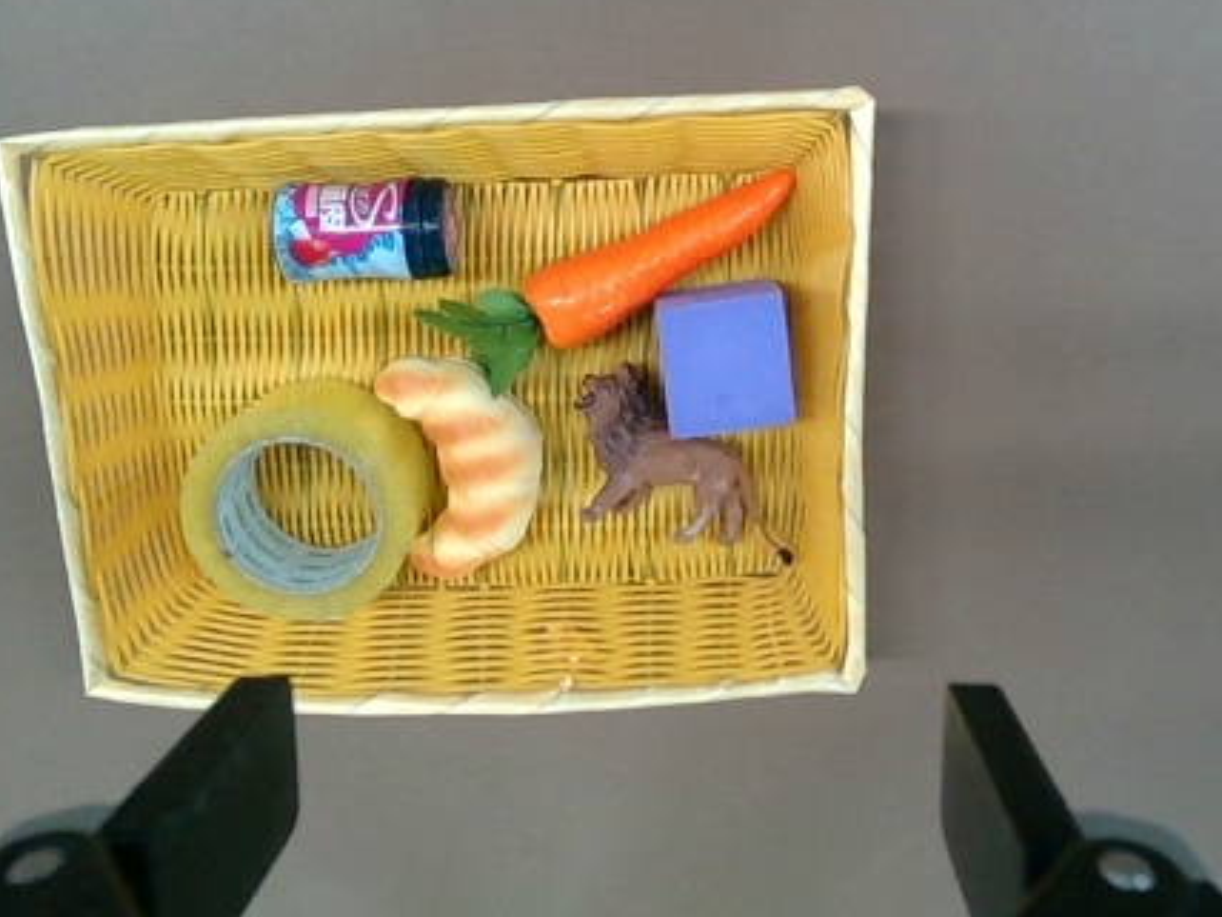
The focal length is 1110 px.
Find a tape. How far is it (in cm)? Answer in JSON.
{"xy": [275, 572], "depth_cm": 55.4}
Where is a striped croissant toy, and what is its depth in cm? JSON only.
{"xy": [489, 444], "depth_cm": 54.2}
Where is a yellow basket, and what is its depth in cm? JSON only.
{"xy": [167, 324], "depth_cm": 56.6}
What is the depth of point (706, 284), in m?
0.558
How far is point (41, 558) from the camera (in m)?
0.593
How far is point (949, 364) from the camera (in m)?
0.576
